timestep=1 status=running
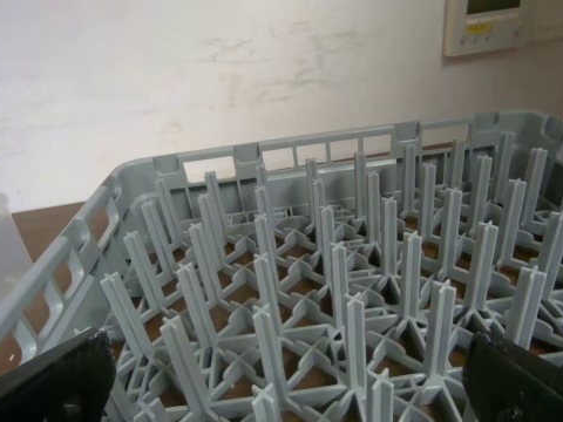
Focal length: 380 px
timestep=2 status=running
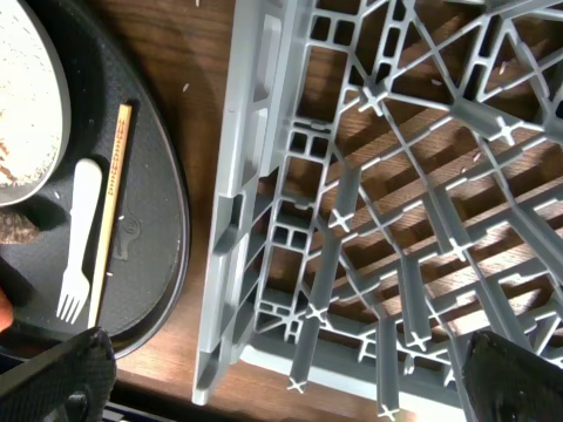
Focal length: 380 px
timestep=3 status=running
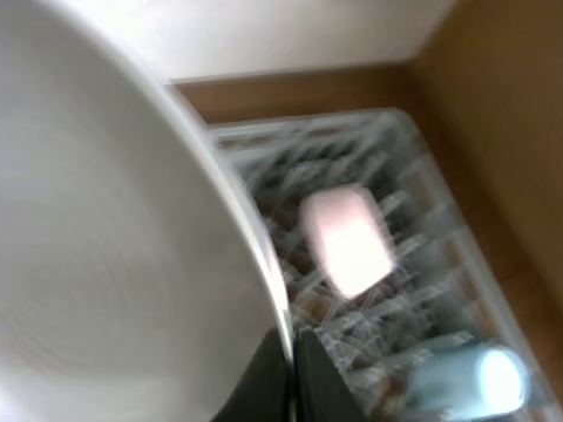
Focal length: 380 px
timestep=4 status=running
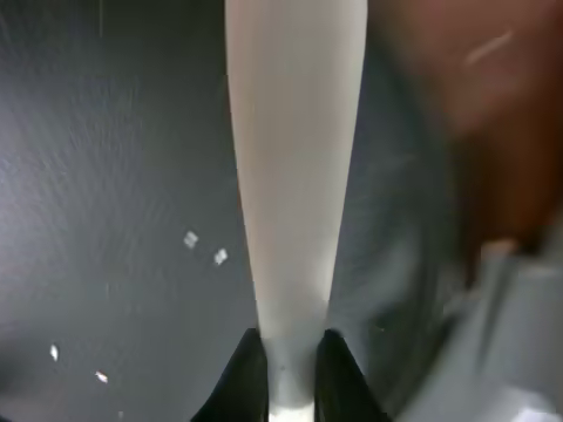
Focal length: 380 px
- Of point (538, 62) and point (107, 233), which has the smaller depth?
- Point (538, 62) is closer to the camera.
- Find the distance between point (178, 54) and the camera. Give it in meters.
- 0.162 m.
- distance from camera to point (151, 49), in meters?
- Point (151, 49) sits about 0.162 m away.
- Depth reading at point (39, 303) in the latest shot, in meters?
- Point (39, 303) in the latest shot sits about 0.213 m away.
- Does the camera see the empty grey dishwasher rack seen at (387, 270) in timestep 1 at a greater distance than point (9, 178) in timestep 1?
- no
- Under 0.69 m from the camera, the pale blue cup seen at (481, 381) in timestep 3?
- yes
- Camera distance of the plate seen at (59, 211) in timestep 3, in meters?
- Somewhere near 0.114 m.
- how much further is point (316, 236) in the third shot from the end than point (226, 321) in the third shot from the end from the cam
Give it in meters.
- My estimate is 0.046 m.
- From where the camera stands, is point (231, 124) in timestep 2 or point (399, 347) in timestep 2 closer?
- Point (231, 124) in timestep 2 is nearer.
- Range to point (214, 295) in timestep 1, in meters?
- Somewhere near 0.352 m.
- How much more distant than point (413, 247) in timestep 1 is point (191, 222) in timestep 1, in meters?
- The gap is 0.212 m.
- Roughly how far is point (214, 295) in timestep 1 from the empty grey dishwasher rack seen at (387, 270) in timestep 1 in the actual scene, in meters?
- About 0.162 m apart.
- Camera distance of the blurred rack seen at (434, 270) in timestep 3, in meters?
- It's 0.464 m away.
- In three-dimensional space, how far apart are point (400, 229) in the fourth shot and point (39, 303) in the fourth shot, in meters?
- Approximately 0.200 m.
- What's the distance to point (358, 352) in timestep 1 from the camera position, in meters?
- Approximately 0.238 m.
